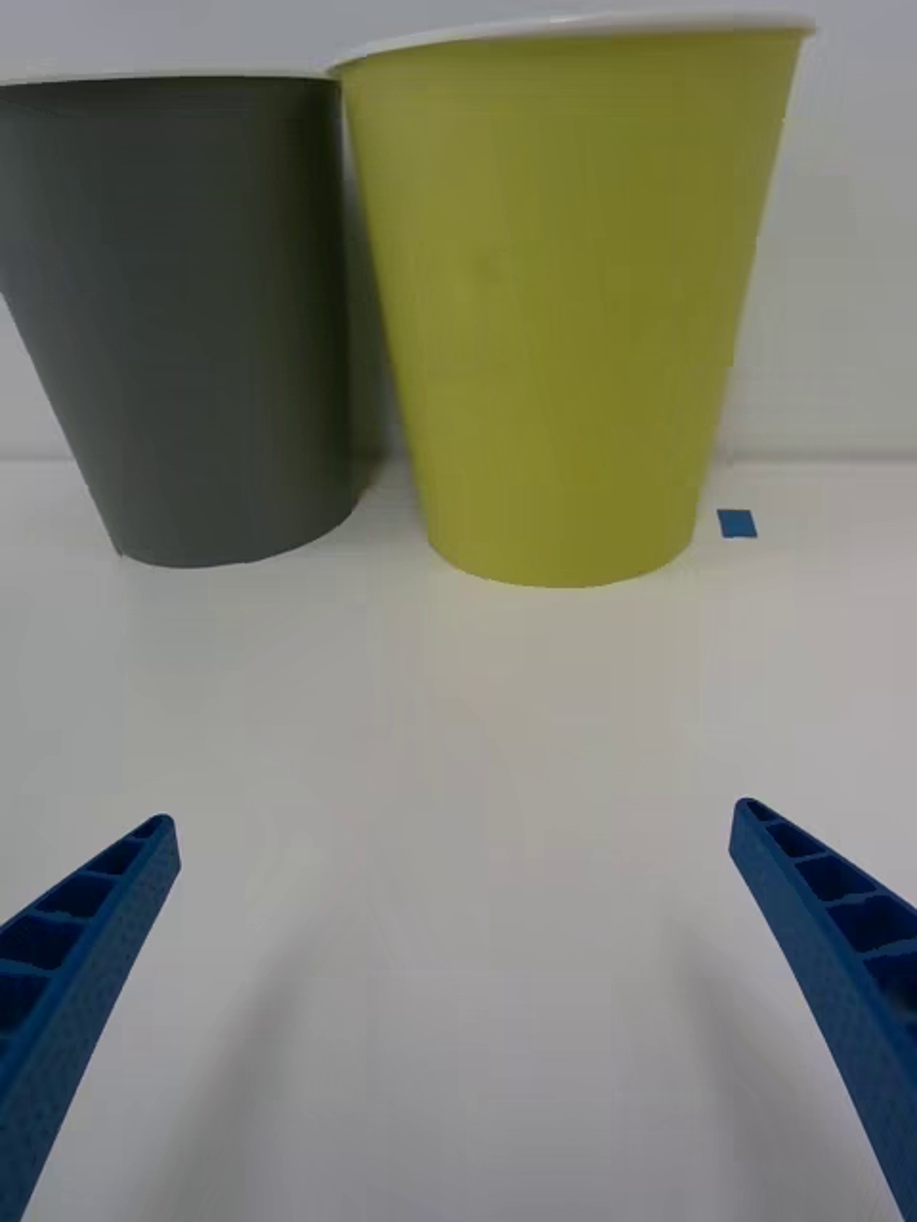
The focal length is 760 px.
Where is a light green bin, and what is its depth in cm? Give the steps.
Location: (564, 306)
Endpoints: (572, 31), (579, 586)
Size in the image = sqrt((579 - 572)^2 + (586 - 31)^2) = 555 px
Physical size: about 22.7 cm
Distance = focal length * physical size / size in the image = 760 * 22.7 / 555 = 31.1 cm
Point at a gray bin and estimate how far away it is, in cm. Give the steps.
Location: (191, 325)
Endpoints: (164, 78), (222, 565)
Size in the image = sqrt((222 - 164)^2 + (565 - 78)^2) = 490 px
Physical size: about 22.8 cm
Distance = focal length * physical size / size in the image = 760 * 22.8 / 490 = 35.4 cm
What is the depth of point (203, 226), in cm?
32.8
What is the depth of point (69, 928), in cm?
11.1
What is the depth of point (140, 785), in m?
0.278
